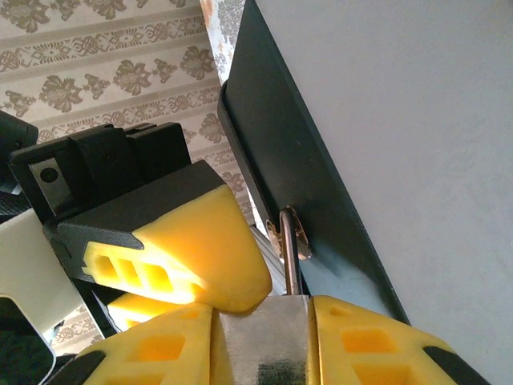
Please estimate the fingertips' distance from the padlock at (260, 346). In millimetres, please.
18 mm
